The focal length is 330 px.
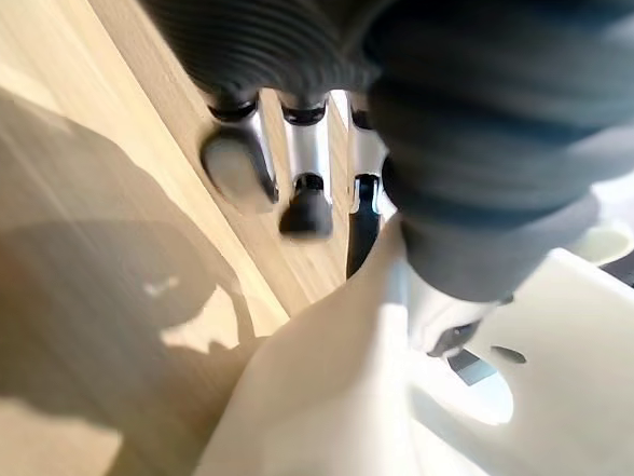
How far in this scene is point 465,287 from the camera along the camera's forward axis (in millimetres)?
65

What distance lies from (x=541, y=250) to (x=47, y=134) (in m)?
0.103

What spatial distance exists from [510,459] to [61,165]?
9.44 inches

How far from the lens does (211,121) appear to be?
0.323 ft

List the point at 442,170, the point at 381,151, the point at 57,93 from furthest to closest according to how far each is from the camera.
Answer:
1. the point at 381,151
2. the point at 57,93
3. the point at 442,170

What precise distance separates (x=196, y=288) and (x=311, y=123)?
2.59 inches

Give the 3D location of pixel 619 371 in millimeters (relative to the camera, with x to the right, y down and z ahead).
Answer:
(94, 42, 94)

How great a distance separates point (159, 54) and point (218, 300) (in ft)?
0.287

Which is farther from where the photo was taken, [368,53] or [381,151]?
[381,151]

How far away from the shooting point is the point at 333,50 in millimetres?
63

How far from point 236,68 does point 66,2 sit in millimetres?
52

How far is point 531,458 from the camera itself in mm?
171

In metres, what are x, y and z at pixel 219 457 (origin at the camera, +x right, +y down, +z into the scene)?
(-0.023, 0.053, 0.078)

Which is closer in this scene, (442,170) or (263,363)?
(442,170)

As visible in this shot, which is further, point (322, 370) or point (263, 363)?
point (263, 363)

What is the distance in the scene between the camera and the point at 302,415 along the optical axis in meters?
0.064

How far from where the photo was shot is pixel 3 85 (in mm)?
67

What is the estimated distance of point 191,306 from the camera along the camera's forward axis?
9.7 centimetres

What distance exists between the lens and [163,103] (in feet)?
0.366

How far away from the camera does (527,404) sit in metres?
0.168

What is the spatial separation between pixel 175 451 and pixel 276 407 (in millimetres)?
28

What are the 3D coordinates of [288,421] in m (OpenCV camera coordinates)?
(-0.006, 0.038, 0.066)

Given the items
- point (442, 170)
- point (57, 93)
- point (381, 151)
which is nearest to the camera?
point (442, 170)
